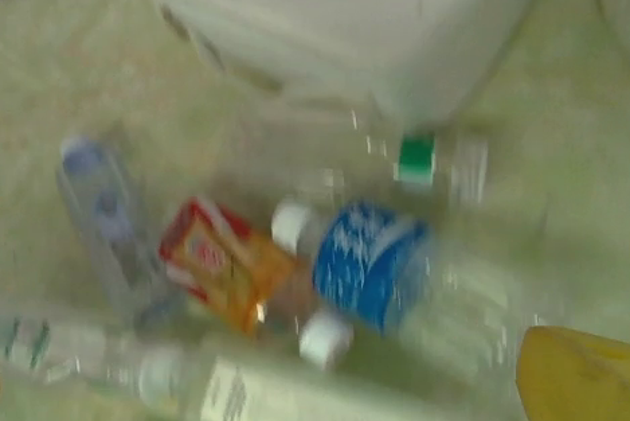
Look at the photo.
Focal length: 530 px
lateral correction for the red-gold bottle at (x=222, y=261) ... Left.
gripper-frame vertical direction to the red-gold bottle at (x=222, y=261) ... Down.
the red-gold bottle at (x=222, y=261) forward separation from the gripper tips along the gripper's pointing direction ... 19.3 cm.
